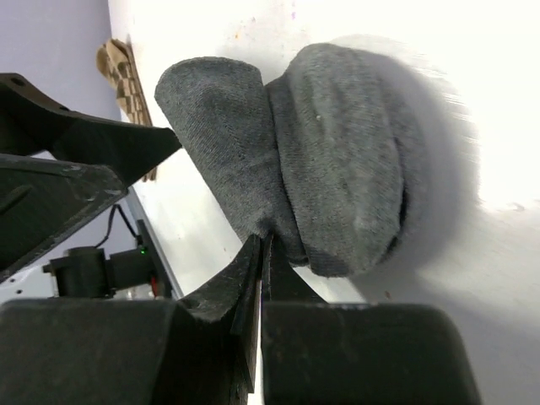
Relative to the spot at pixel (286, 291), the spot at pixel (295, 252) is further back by 2 inches.
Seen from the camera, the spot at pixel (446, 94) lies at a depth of 4 inches.
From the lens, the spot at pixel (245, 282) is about 4 inches away.
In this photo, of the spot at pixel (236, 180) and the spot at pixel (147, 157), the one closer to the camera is the spot at pixel (236, 180).
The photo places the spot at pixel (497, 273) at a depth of 3 inches.
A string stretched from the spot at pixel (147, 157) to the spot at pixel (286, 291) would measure 6 inches.
